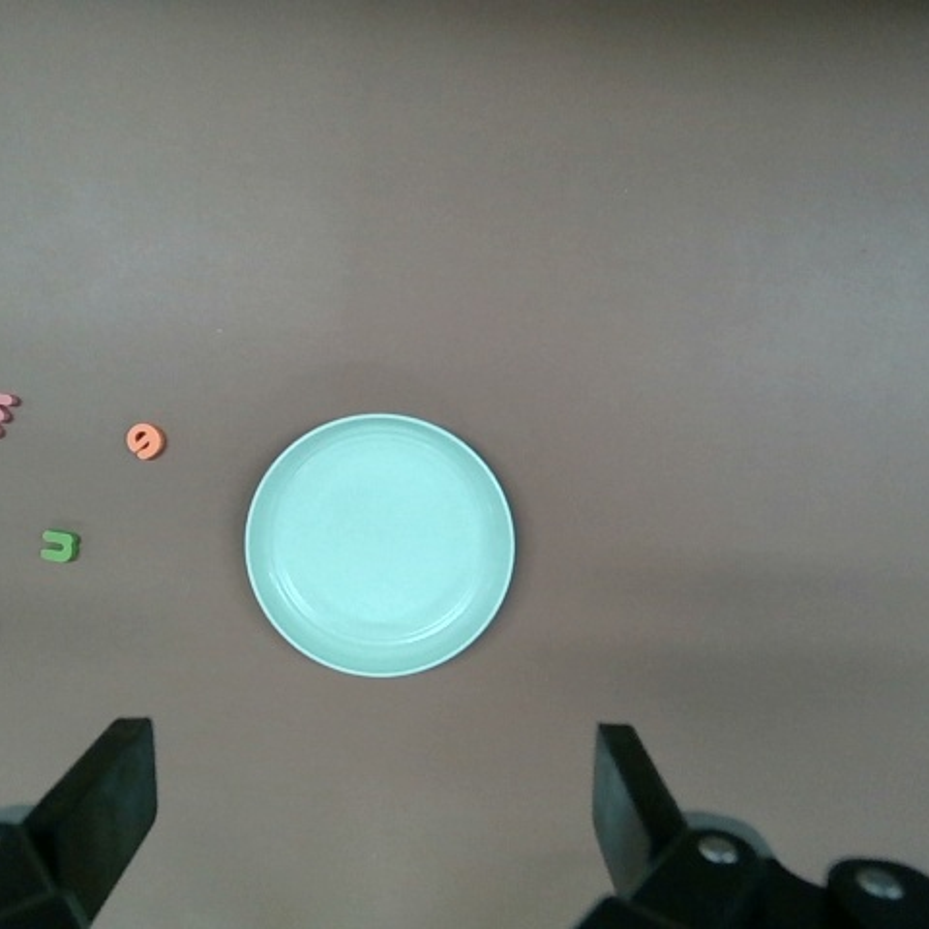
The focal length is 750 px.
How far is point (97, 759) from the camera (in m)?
0.130
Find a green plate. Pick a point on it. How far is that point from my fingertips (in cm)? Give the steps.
Where the fingertips would meet: pixel (381, 740), depth ≈ 16.4 cm
Green plate: pixel (380, 548), depth ≈ 57.0 cm
Forward = object depth − fingertip depth = 57.0 − 16.4 = 40.6 cm
Right of the fingertips ≈ -2.7 cm
Down from the fingertips ≈ 0.2 cm
Distance = √(forward² + right² + down²) = √(40.6² + (-2.7)² + 0.2²) = 40.7 cm
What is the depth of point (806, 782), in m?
0.589
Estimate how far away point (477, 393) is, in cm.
56.0
